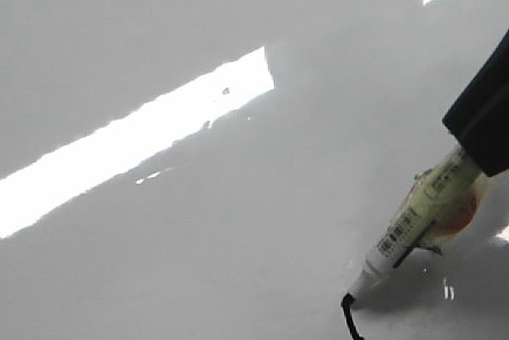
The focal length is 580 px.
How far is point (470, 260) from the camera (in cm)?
28.5
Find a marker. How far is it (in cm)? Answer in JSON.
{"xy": [441, 190], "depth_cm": 22.7}
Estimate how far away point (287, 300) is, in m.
0.249
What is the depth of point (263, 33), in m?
0.303
